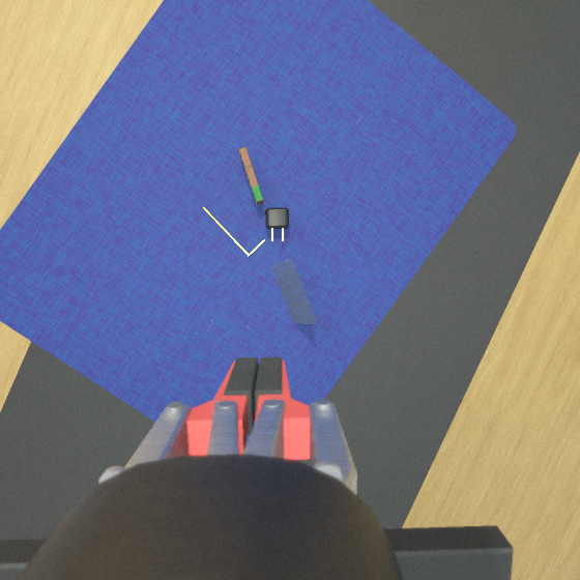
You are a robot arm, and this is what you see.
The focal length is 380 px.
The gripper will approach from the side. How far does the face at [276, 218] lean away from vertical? 90 degrees
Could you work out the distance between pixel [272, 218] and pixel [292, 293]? 91 millimetres
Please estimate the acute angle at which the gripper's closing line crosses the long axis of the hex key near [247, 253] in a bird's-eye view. 48 degrees
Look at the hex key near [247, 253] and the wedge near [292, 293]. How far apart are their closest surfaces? 27 millimetres
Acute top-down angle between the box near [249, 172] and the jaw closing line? 73 degrees
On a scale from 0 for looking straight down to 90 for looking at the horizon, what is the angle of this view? 6 degrees
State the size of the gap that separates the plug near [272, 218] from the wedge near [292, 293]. 22 millimetres
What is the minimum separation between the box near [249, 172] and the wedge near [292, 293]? 74 millimetres
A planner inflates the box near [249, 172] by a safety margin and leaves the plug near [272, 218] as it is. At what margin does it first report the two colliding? 9 millimetres
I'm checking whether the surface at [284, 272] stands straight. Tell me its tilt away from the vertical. 20 degrees
